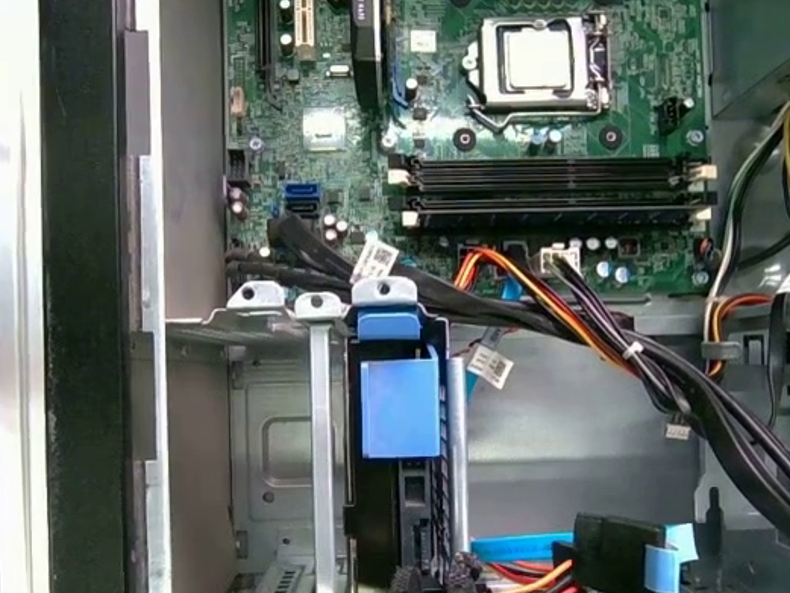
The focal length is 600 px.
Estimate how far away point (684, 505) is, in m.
0.32
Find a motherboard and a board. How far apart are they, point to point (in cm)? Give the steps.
Motherboard: at (428, 122), depth ≈ 30.1 cm
Board: at (302, 117), depth ≈ 29.9 cm
Offset in the image plane ≈ 6.3 cm
Depth offset = 30.1 - 29.9 = 0.2 cm
Straight-line distance = sqrt(offset in the image plane^2 + depth offset^2) = sqrt(6.3^2 + 0.2^2) = 6.3 cm
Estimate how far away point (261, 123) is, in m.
0.30
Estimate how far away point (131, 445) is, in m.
0.15
